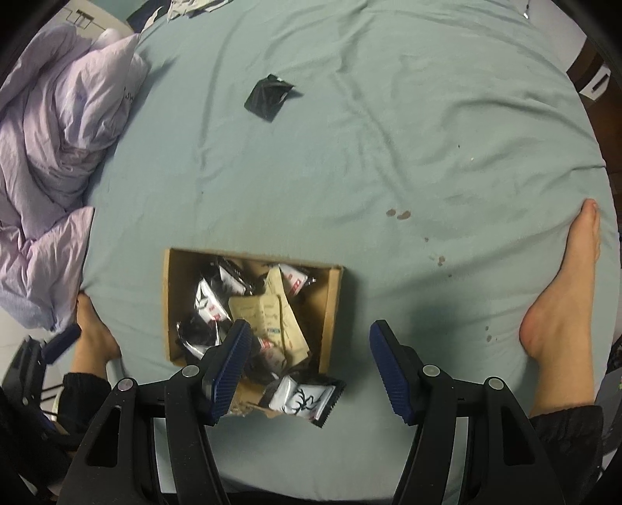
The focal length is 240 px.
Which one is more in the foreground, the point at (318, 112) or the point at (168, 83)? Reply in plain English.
The point at (318, 112) sits closer.
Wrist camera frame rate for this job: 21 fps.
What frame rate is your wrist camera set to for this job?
The wrist camera is set to 21 fps.
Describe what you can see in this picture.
An open black gripper is above a pale green sheet with a box of small packets, a separate black item, bunched lilac bedding and a person's bare feet on either side.
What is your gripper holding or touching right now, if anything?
My gripper doesn't appear to be holding anything; its jaws are open.
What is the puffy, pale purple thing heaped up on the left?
Bunched-up bedding
